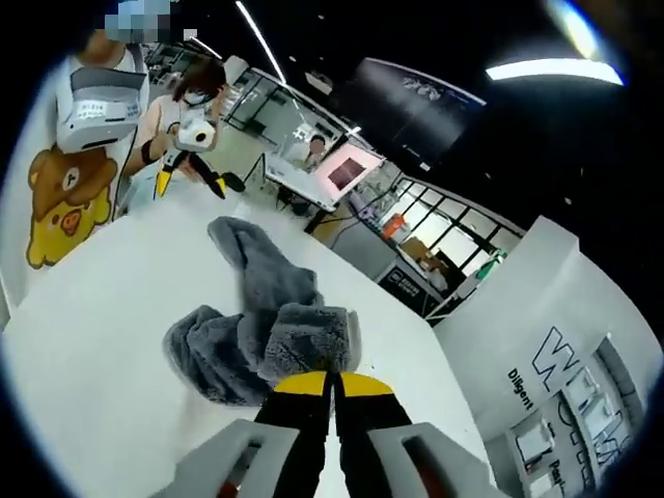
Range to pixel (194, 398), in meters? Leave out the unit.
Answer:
0.17
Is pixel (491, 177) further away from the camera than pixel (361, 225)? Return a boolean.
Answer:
true
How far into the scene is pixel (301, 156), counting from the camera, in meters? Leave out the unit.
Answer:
3.33
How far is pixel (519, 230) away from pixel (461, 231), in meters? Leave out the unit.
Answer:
1.31
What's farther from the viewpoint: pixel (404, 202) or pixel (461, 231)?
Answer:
pixel (404, 202)
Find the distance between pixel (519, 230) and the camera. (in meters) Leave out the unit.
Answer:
2.56
